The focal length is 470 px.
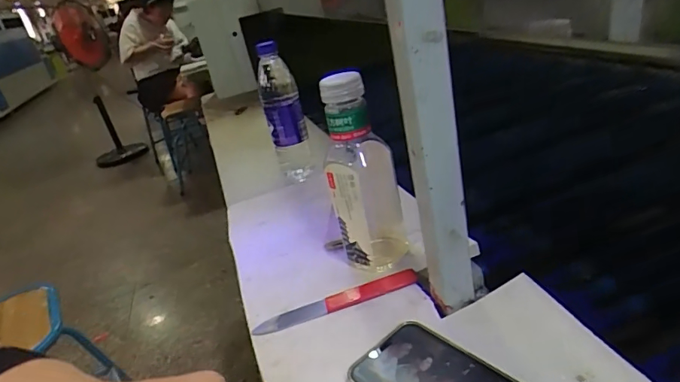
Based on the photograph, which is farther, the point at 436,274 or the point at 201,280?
the point at 201,280

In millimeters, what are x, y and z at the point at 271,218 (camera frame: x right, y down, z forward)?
(-99, 39, 677)

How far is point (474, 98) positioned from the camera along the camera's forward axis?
116.1 centimetres

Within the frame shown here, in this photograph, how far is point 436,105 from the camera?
34.0 centimetres

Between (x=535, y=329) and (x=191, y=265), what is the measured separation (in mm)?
1680

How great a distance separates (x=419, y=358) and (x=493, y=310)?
0.088 m

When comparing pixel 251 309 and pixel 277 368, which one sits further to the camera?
pixel 251 309

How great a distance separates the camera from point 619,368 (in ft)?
1.104

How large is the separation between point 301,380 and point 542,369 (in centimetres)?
18.9

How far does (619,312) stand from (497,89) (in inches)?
30.80

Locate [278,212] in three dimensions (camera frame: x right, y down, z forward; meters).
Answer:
(-0.089, 0.031, 0.690)

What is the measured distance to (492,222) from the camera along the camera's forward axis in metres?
0.651

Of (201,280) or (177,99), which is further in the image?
(177,99)

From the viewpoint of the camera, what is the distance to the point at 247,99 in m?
1.363

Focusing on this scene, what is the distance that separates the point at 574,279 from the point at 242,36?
1253mm

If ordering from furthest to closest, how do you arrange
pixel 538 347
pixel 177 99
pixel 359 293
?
1. pixel 177 99
2. pixel 359 293
3. pixel 538 347

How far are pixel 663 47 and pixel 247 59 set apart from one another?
1.150 m

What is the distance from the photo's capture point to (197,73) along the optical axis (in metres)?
2.302

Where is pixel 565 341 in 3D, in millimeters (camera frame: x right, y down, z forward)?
(175, 117, 367)

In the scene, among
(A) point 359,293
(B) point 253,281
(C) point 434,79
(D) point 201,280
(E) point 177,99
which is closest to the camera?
(C) point 434,79

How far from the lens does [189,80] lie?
7.896ft

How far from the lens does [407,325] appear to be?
16.05 inches

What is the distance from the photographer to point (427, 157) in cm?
36.1
